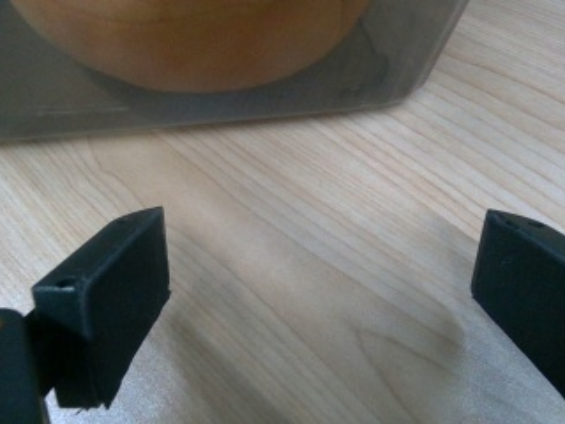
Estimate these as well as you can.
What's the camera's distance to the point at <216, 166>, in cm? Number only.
13.3
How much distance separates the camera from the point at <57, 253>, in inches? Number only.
4.6
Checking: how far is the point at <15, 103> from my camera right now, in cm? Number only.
12.0
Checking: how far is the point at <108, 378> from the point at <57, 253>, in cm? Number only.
6.6
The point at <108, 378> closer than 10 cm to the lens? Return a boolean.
True
